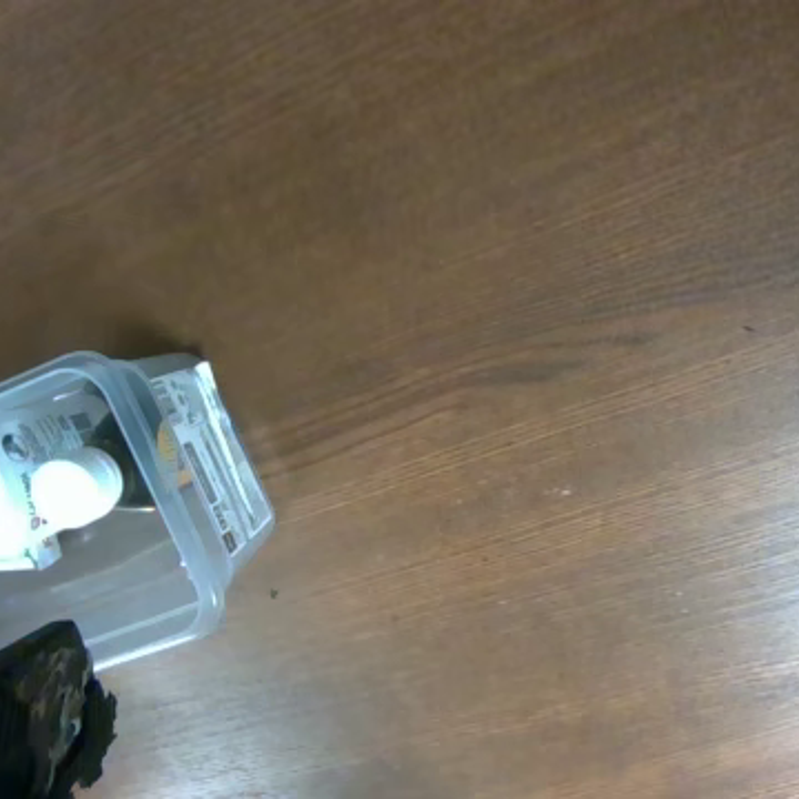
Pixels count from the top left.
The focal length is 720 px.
**If the centre marker had to be moved to sit on the white cap near (76, 484), should the marker go right or left?**
Left

**If a crop mistakenly cut the white cap near (76, 484) out of the photo, which half was removed, right or left?**
Left

